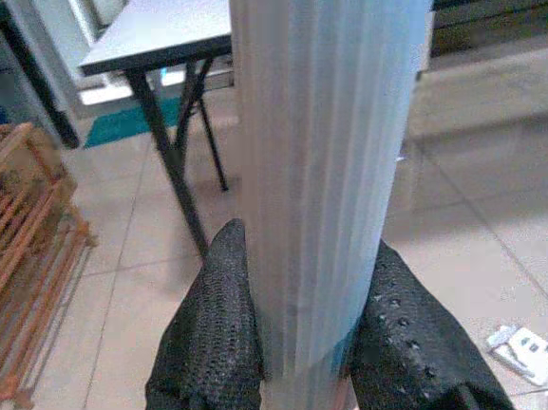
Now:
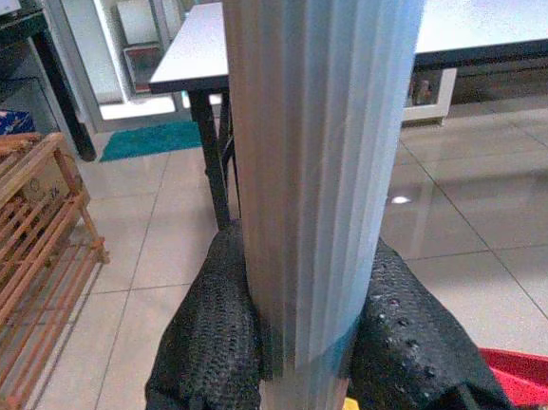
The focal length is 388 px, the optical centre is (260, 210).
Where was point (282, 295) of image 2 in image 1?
on the gripper
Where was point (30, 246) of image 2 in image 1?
[14, 236]
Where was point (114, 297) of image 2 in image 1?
[103, 278]
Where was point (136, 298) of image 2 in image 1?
[124, 277]
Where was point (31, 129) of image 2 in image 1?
[6, 121]
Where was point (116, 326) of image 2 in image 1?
[106, 306]
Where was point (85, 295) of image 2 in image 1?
[75, 279]
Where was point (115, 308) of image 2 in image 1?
[105, 289]
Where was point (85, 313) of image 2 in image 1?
[77, 296]
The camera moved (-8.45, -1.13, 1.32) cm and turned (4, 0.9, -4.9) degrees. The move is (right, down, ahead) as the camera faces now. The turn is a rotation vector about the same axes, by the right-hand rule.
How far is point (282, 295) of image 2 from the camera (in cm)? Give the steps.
Match in image 1: it moves with the camera, so can't triangulate
Depth ≈ 6.1 cm
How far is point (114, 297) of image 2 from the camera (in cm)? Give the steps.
Match in image 1: (103, 278)
Lens distortion: small
Without the rotation = (103, 278) rotated by (-4, -0.9, 4.9) degrees = (87, 293)
Shift in x = 87 − 114 = -27 px
Pixels from centre = 87 − 260 = -173 px
Depth = (focal length × move right − pixels from centre × move ahead) ÷ shift = (388 × (-8.45) − (-173) × 1.32) ÷ (-27) = (-3278.6 − (-228.36)) ÷ (-27) = -3050.24 ÷ (-27) = 113.0 cm
